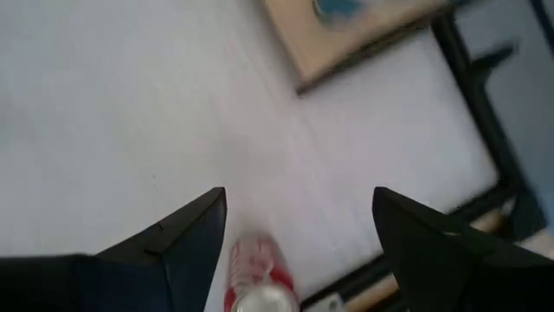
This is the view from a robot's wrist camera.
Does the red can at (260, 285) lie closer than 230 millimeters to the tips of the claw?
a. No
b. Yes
b.
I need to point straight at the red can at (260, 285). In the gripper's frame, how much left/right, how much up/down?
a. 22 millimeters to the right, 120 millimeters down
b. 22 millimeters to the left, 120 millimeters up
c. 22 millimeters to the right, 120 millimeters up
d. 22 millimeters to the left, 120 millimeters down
d.
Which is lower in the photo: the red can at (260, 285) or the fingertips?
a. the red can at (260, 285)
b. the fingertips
a.
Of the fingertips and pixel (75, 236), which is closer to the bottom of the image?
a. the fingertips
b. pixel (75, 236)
b.
